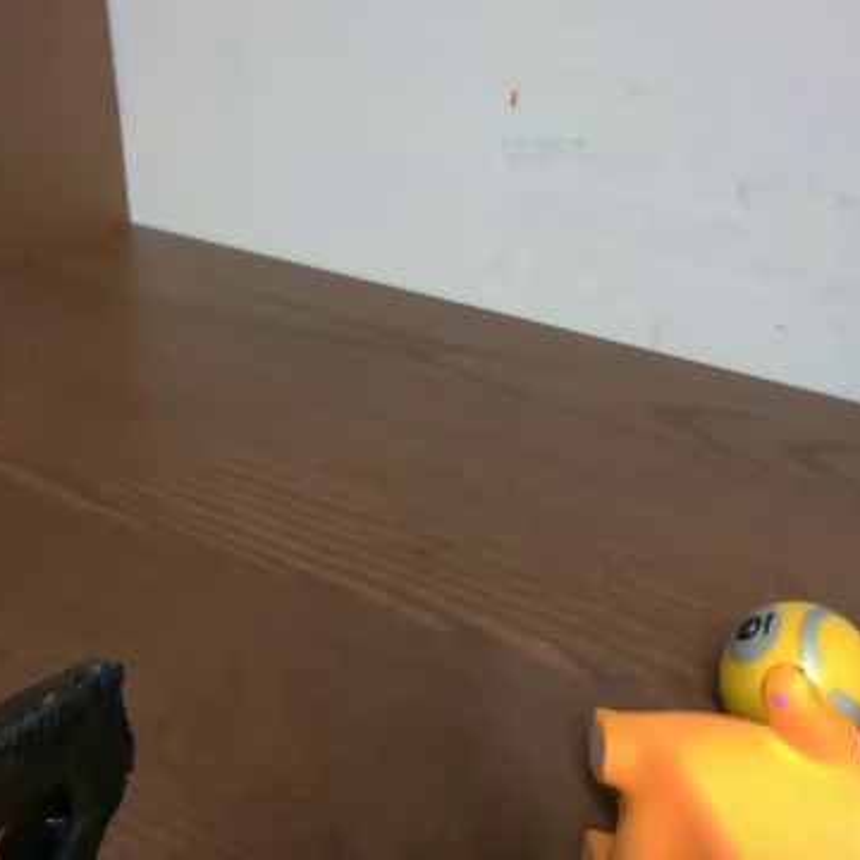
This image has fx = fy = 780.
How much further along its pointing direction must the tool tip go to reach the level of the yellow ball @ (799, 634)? 14.9 centimetres
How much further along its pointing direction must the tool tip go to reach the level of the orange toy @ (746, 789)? 7.7 centimetres
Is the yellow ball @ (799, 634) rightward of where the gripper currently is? yes
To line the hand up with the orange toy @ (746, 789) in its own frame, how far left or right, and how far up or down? right: 7.2 centimetres, down: 11.0 centimetres
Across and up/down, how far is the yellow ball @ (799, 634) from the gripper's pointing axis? right: 11.3 centimetres, down: 11.7 centimetres
